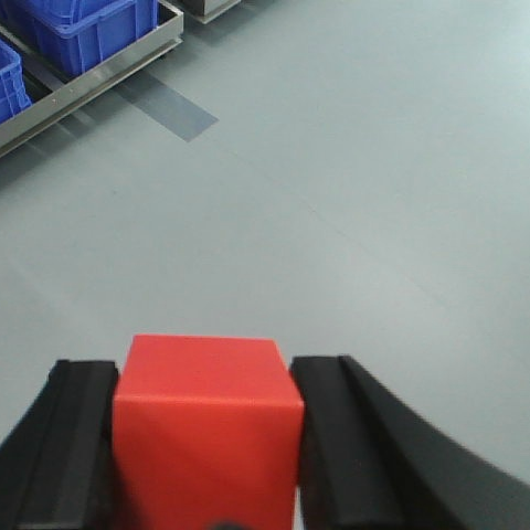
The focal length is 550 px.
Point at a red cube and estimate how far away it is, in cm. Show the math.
Position in the image: (208, 409)
Edges: (113, 432), (300, 432)
Apparent size = 300 - 113 = 187 px
True size ≈ 3.6 cm
Distance from the camera = focal length * true size / apparent size = 550 * 3.6 / 187 = 10.6 cm
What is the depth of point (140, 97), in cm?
172.4
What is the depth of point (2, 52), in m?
1.523
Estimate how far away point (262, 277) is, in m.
1.377
